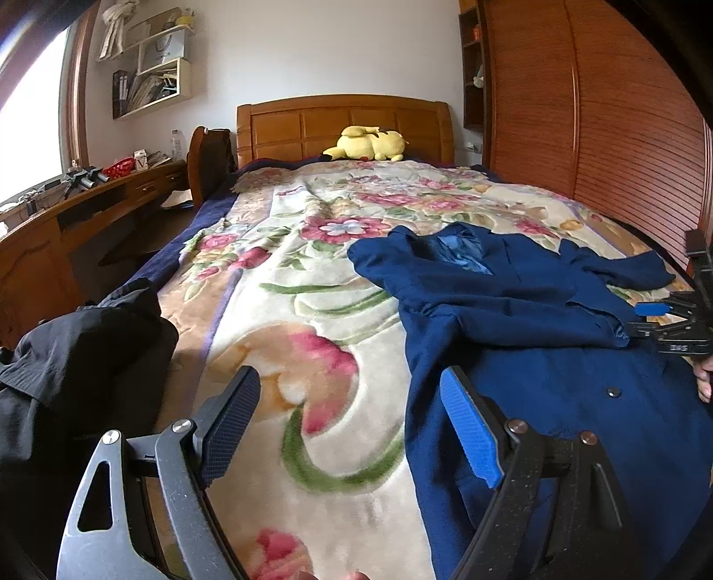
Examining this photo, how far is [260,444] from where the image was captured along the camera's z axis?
0.186 m

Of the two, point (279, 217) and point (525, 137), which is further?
point (525, 137)

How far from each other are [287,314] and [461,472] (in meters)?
0.260

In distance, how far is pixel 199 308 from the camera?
350 mm

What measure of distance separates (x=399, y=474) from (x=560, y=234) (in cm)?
77.9

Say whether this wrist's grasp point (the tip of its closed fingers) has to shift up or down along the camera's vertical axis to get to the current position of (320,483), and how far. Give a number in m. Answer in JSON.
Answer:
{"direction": "down", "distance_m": 0.095}

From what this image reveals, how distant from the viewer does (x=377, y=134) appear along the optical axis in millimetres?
1330

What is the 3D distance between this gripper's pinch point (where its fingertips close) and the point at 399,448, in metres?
0.105

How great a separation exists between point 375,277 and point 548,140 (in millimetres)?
1297

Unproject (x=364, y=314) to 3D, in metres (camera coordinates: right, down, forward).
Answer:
(0.017, 0.019, 0.330)

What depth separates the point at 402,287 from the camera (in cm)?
31.8

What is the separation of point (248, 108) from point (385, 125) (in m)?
0.874

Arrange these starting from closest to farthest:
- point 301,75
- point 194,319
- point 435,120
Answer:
1. point 194,319
2. point 301,75
3. point 435,120

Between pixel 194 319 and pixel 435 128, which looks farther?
pixel 435 128

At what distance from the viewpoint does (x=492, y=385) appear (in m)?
0.213

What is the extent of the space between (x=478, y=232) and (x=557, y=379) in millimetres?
351

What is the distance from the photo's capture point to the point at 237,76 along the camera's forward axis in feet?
3.986

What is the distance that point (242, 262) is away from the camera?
18.24 inches

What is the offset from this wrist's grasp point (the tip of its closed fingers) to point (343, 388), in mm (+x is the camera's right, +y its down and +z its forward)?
(-5, 45, 106)

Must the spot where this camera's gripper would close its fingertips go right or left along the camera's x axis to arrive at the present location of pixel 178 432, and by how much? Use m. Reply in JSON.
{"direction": "left", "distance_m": 0.052}

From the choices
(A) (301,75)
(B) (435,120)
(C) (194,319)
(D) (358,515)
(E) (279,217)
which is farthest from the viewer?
(B) (435,120)

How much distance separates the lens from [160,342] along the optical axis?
0.232 m

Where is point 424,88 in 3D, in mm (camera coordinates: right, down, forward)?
(517, -1446, 1436)

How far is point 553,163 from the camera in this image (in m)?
0.912

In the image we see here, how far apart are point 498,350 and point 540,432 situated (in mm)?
101

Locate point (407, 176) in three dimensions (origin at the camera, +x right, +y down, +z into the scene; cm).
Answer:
(27.7, -58.7, 121.2)

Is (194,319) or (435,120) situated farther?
(435,120)
